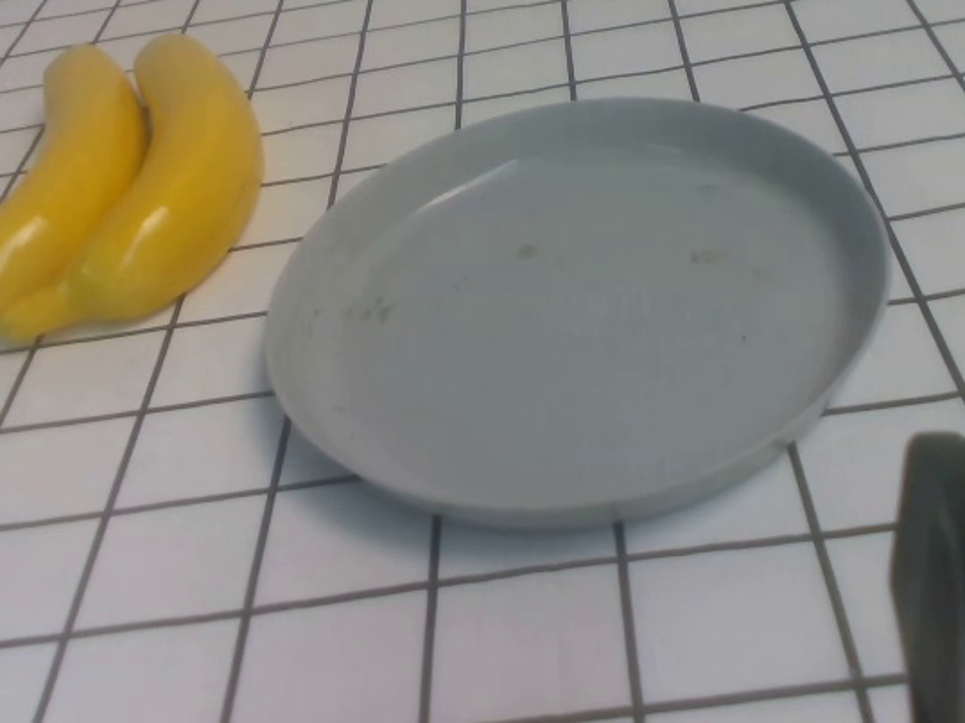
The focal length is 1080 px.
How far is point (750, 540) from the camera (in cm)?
27.7
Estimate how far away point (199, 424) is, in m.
0.35
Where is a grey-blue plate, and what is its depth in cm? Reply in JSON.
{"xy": [574, 313], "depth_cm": 35.2}
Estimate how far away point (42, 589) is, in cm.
30.7
